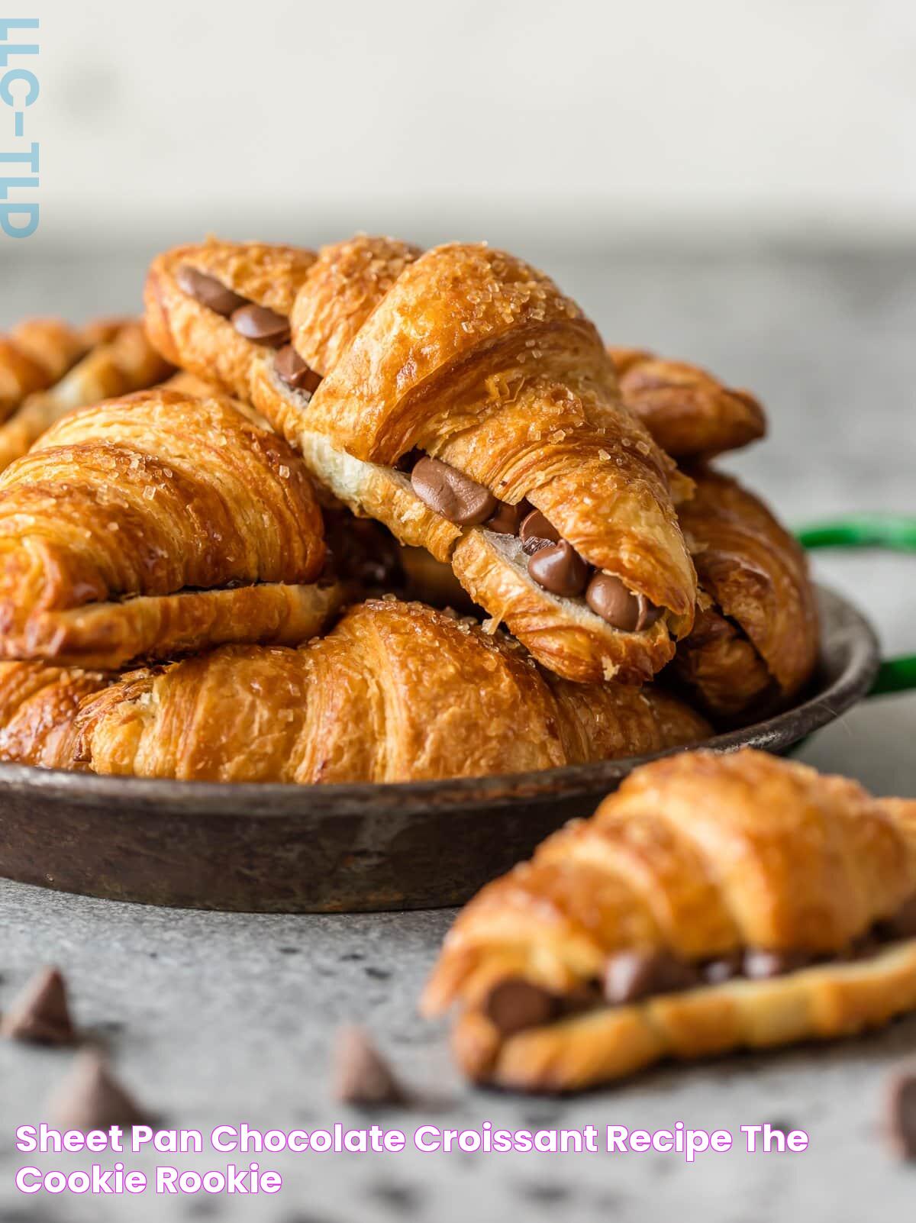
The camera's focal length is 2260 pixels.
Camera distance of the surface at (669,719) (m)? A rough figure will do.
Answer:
About 0.39 meters.
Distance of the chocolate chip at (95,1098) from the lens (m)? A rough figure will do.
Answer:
About 0.30 meters.
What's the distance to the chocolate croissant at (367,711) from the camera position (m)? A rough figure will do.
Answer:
About 0.36 meters.
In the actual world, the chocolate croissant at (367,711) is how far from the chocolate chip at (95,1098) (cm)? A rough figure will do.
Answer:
About 9 centimeters.
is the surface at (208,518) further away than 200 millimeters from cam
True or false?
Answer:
True.
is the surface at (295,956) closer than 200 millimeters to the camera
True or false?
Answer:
False.
